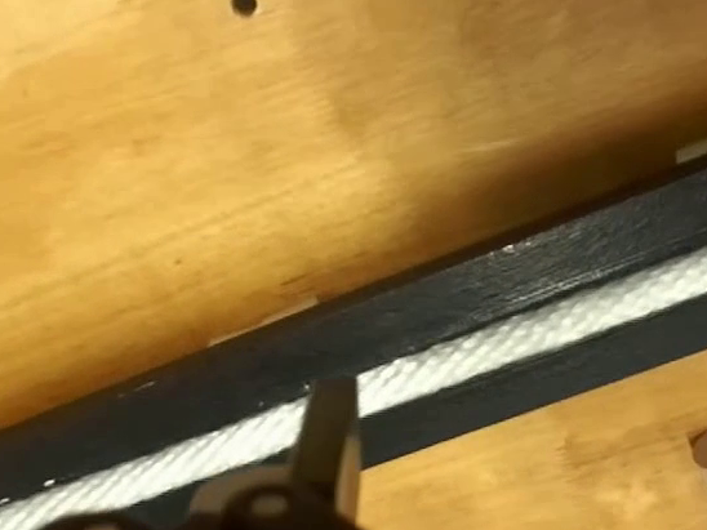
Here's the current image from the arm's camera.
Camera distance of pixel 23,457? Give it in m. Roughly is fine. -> 0.37 m
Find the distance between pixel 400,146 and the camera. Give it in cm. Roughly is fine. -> 37 cm
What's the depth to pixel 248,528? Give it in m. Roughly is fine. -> 0.11 m
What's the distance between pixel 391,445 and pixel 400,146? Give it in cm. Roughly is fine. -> 12 cm
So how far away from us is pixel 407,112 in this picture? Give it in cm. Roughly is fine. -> 37 cm
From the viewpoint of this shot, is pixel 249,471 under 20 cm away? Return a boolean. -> False
